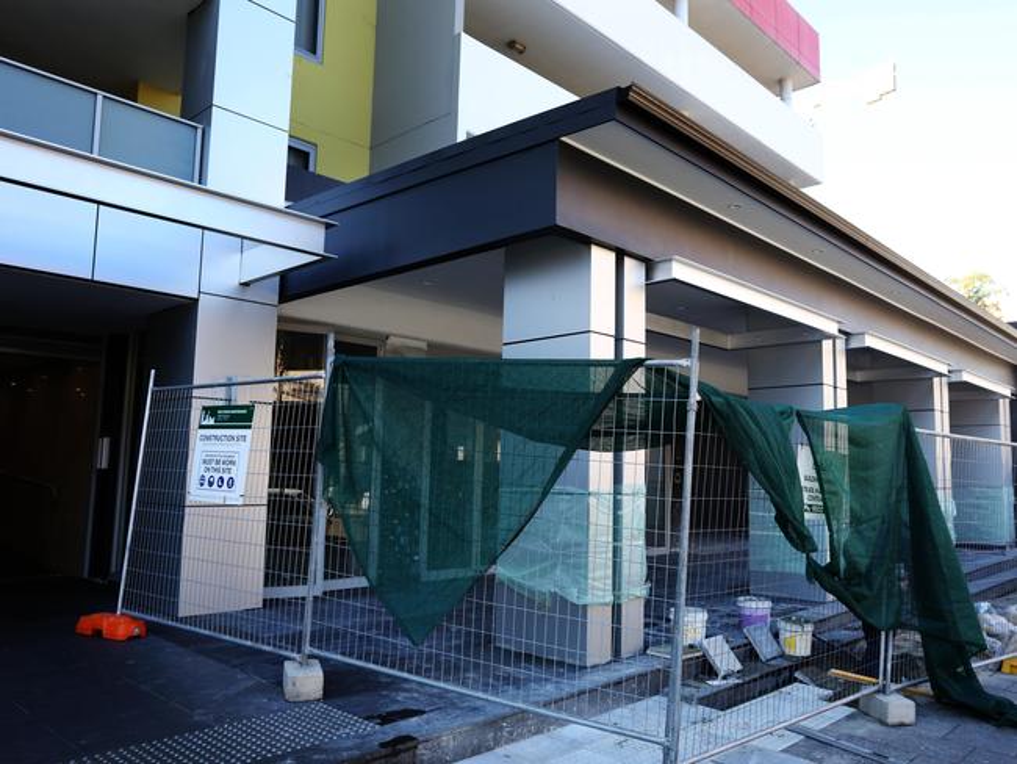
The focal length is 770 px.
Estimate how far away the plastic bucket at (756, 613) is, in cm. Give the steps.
Edge pixels: (736, 610), (771, 610)
Actual span ≈ 30.9 cm
Apparent span = 771 - 736 = 35 px
Distance = focal length · actual span / apparent span = 770 · 30.9 / 35 = 679.8 cm
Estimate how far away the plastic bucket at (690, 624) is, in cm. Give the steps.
Edge pixels: (688, 606), (688, 646)
Actual span ≈ 31.3 cm
Apparent span = 646 - 606 = 40 px
Distance = focal length · actual span / apparent span = 770 · 31.3 / 40 = 602.5 cm
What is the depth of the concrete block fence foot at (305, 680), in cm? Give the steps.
Edge pixels: (302, 659), (302, 702)
Actual span ≈ 27.5 cm
Apparent span = 702 - 659 = 43 px
Distance = focal length · actual span / apparent span = 770 · 27.5 / 43 = 492.4 cm
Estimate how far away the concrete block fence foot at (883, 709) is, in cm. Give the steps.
Edge pixels: (858, 708), (916, 709)
Actual span ≈ 40.0 cm
Apparent span = √((916 - 858)² + (709 - 708)²) = 58 px
Distance = focal length · actual span / apparent span = 770 · 40.0 / 58 = 531.0 cm
